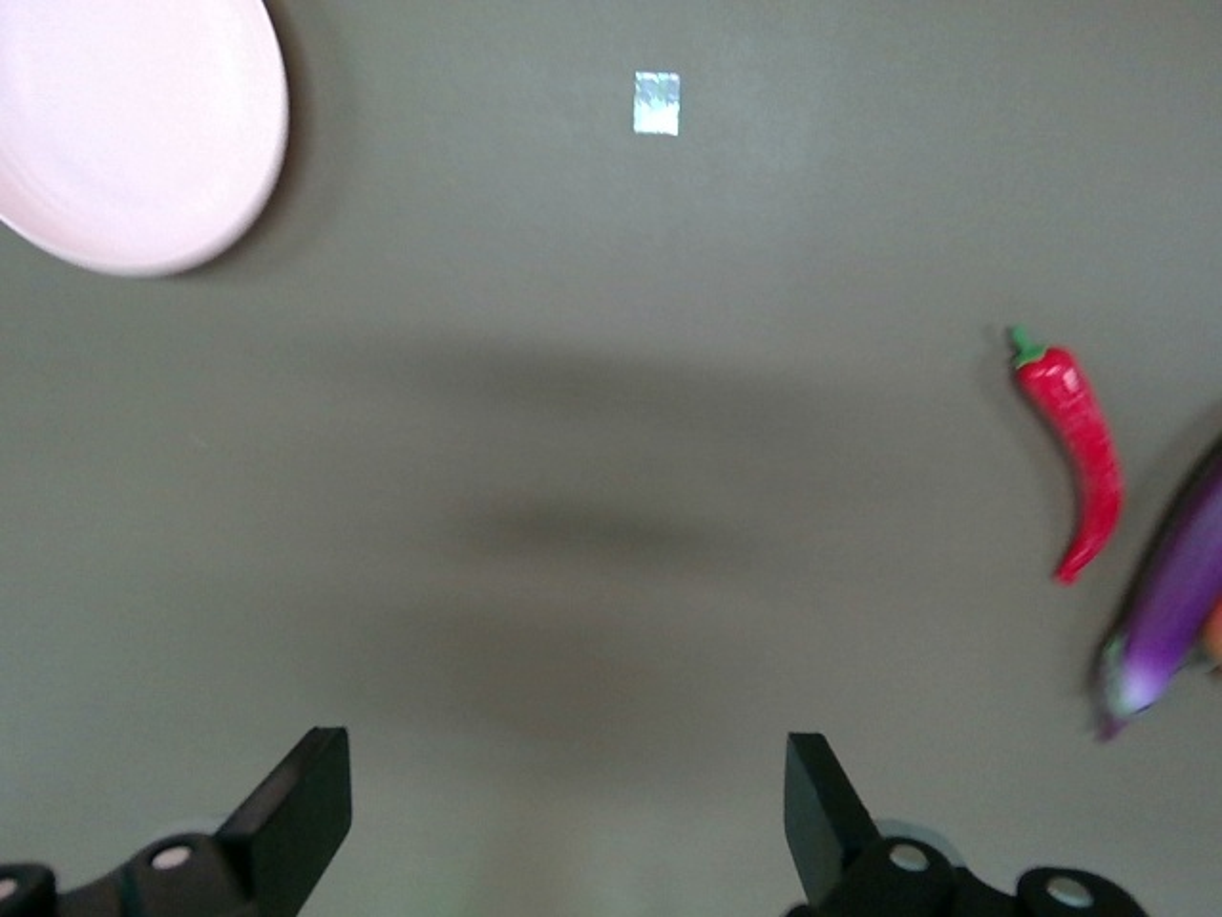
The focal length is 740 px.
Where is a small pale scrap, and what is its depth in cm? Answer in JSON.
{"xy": [655, 106], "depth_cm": 40.3}
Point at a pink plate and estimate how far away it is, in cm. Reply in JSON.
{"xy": [142, 106], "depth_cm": 40.6}
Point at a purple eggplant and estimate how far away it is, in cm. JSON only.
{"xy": [1177, 583], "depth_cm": 45.0}
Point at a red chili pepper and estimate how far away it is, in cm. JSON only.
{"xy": [1051, 373], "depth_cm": 42.0}
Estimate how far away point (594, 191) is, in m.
0.418
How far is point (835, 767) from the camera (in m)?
0.134
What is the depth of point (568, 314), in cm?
44.0
